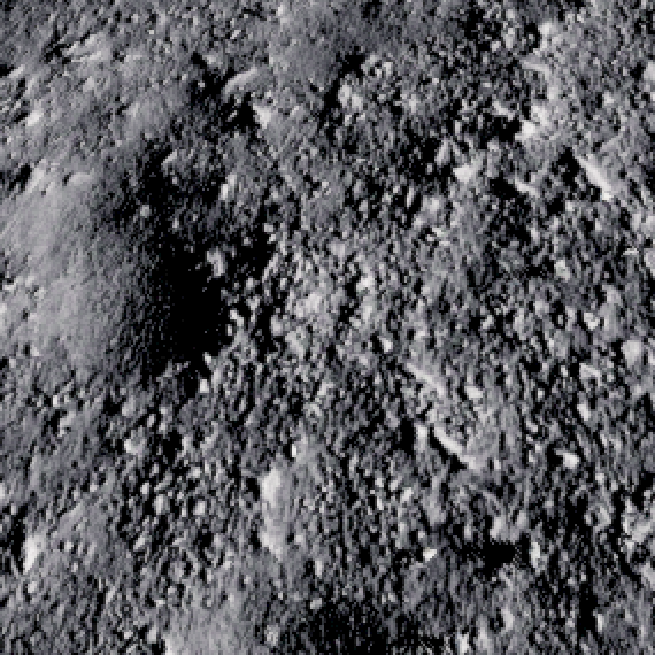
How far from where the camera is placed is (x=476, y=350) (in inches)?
89.2

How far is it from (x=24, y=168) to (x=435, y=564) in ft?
7.45

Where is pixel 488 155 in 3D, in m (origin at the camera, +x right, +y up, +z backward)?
(0.59, 0.63, -2.62)

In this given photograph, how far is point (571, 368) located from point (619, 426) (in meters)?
0.21

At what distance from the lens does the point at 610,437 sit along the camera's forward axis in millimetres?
2063

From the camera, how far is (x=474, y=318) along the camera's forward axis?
2.32m

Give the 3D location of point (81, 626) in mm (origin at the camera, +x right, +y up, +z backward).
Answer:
(-670, -810, -2103)

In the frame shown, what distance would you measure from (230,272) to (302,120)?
73 centimetres

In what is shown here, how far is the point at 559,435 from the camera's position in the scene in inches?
82.4

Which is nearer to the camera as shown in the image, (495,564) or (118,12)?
(495,564)

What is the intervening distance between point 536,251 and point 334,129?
3.11 feet

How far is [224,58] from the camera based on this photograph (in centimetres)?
316

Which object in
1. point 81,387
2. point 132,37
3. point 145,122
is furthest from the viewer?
point 132,37

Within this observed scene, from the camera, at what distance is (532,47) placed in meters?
2.84

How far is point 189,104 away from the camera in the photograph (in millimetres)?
3055

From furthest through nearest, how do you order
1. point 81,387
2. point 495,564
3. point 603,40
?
point 603,40 → point 81,387 → point 495,564

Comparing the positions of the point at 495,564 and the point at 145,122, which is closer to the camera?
the point at 495,564

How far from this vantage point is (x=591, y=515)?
1976 millimetres

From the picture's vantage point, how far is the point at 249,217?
269cm

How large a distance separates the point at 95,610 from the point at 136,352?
2.61 feet

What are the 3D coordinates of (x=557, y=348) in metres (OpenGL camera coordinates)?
(0.70, -0.06, -2.22)

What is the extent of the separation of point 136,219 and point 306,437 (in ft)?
3.74

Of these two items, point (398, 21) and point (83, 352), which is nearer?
point (83, 352)
